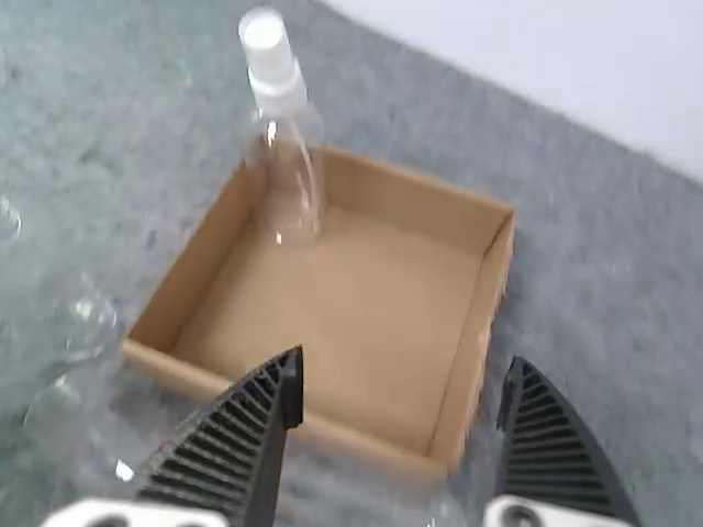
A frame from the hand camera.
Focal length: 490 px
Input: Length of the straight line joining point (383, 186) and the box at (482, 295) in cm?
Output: 9.3 centimeters
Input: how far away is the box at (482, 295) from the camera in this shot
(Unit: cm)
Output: 29.3 centimeters
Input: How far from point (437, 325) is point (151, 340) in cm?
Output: 16.3 centimeters
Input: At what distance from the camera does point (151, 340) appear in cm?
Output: 26.3 centimeters
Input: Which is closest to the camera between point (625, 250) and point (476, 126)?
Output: Point (625, 250)
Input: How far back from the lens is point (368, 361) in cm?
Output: 29.0 centimeters
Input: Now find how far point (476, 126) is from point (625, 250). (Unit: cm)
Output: 15.1 centimeters
